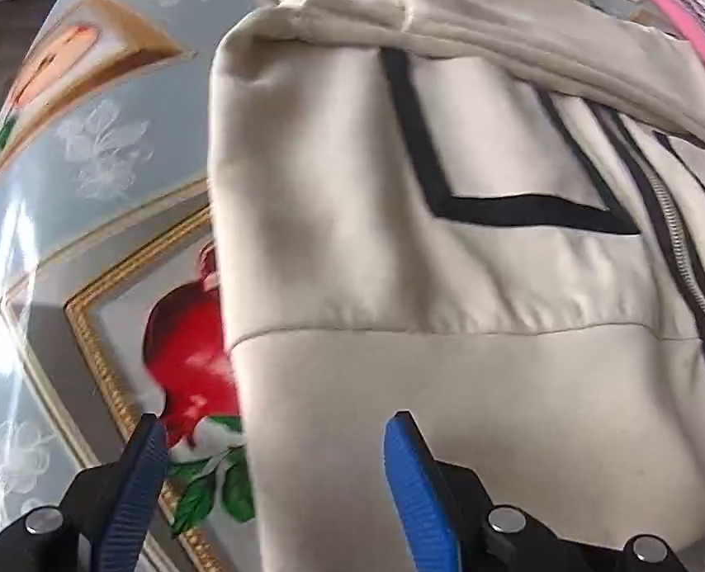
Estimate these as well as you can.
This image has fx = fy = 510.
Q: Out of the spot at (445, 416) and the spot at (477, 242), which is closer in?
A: the spot at (445, 416)
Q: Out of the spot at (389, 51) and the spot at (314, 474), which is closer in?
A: the spot at (314, 474)
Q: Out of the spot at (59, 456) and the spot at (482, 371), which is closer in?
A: the spot at (59, 456)
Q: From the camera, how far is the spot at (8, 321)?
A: around 137 millimeters
